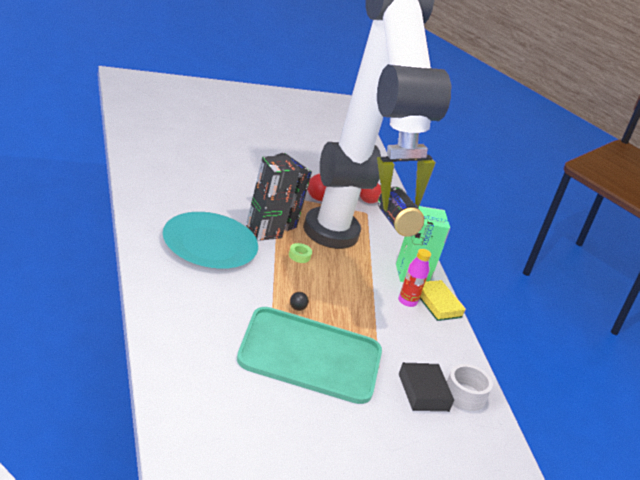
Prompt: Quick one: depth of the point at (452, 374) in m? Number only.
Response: 2.32

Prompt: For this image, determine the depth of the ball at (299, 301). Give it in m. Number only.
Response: 2.42

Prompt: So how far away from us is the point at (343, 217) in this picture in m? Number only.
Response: 2.67

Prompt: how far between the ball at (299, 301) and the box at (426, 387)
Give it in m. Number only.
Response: 0.34

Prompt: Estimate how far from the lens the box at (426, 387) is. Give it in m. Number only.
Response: 2.28

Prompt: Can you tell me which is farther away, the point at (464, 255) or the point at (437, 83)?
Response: point at (464, 255)

